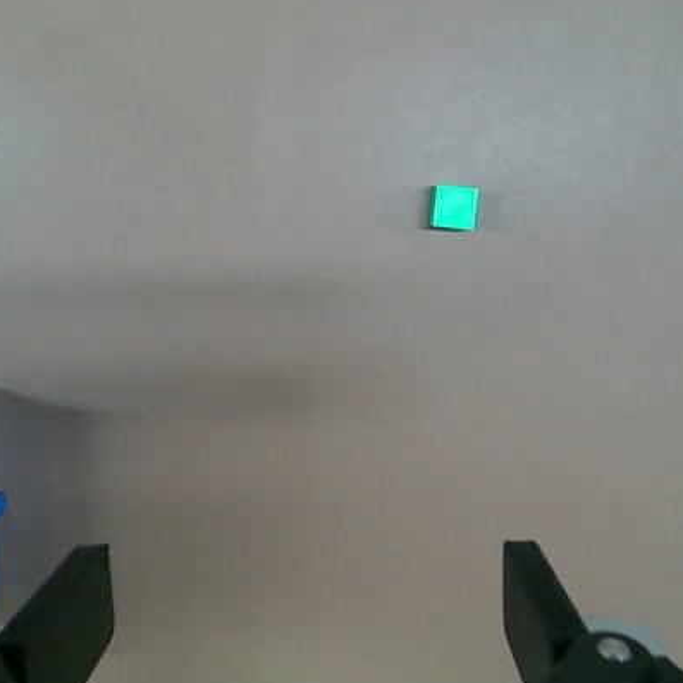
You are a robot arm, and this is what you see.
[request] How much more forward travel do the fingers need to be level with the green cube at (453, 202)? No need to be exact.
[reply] 42 centimetres
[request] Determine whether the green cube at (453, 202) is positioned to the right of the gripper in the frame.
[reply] yes
